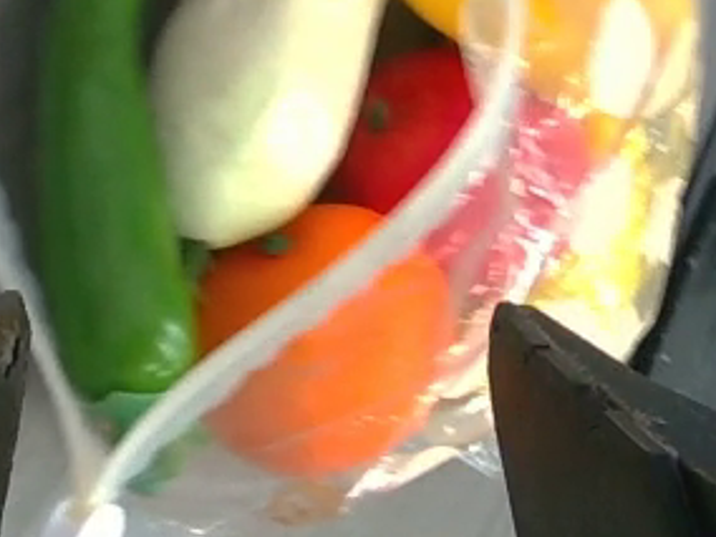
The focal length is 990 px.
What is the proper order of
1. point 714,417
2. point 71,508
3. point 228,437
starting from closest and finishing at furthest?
point 714,417, point 71,508, point 228,437

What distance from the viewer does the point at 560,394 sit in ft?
0.386

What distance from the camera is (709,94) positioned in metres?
0.577

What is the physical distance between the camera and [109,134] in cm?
21.8

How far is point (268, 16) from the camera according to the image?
235 millimetres

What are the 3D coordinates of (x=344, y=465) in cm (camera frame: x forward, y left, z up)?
(24.5, 0.4, -4.7)

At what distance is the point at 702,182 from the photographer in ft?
1.932

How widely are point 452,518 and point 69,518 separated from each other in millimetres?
230

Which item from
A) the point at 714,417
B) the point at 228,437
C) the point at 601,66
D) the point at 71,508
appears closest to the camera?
the point at 714,417

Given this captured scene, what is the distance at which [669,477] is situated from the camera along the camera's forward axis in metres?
0.089

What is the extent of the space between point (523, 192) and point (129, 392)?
5.25 inches

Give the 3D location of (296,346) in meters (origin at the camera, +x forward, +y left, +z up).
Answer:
(0.233, 0.015, -0.018)

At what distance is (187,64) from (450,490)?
0.730 feet

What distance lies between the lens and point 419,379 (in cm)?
25.1

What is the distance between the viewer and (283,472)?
24.5 centimetres

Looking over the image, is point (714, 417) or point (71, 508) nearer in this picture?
point (714, 417)

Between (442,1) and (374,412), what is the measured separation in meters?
0.113

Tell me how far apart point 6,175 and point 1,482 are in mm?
118

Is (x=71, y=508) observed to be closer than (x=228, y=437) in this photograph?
Yes

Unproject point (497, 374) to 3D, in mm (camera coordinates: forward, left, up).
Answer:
(148, -20, -15)

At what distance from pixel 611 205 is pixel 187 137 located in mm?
143

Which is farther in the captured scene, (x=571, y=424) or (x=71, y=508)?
(x=71, y=508)

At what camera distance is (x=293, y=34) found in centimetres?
23.6
